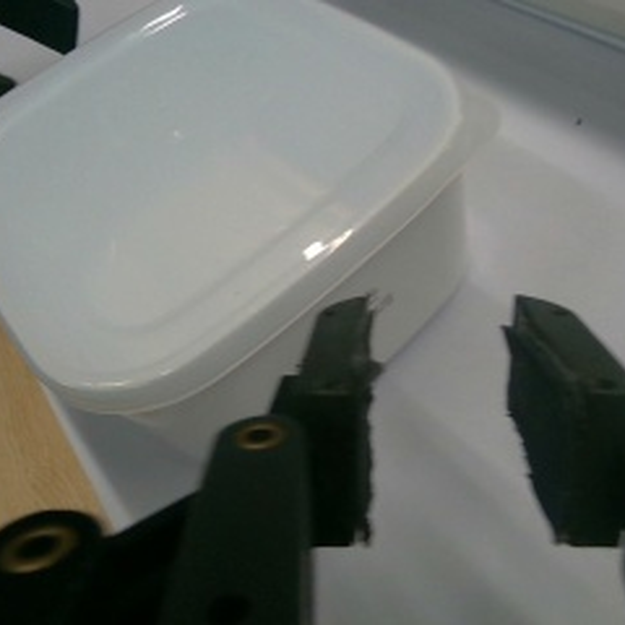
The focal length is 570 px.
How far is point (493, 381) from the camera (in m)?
0.160
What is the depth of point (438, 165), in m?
0.125
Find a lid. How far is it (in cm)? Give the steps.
Position in the image: (191, 175)
Edges: (0, 316), (388, 39)
Size in the image = √((388 − 0)² + (316 − 39)²) = 477 px
Physical size ≈ 11.3 cm
Depth = focal length × physical size ÷ size in the image = 570 × 11.3 ÷ 477 = 13.5 cm
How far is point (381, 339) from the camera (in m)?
0.161
